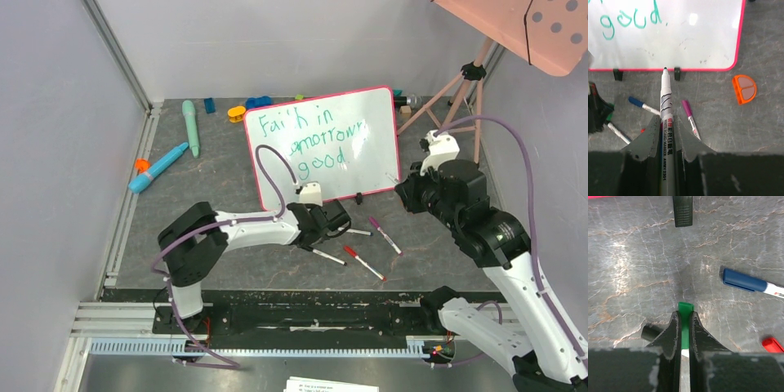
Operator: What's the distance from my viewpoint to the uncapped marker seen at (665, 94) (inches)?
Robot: ~5.9 inches
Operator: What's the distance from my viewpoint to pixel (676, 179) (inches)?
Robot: ~3.5 inches
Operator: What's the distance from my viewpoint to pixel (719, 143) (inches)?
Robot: ~16.0 inches
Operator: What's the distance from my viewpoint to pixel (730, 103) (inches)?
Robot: ~16.6 inches
